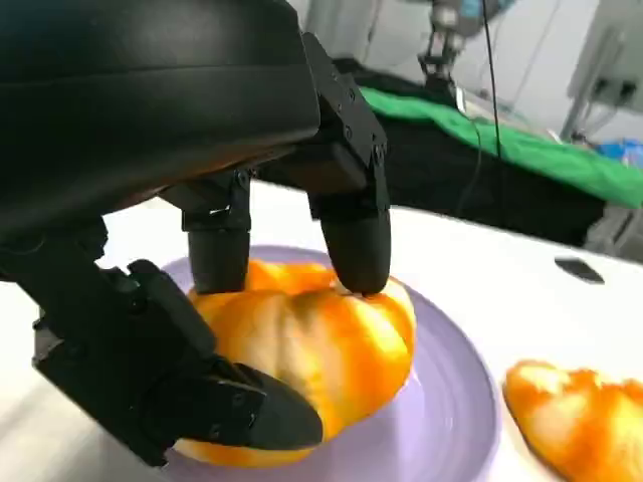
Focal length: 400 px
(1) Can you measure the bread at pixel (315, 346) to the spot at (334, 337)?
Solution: Roughly 0.3 inches.
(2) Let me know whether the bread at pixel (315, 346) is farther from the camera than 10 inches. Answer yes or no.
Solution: No.
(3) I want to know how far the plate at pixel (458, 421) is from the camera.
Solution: Roughly 7.8 inches.
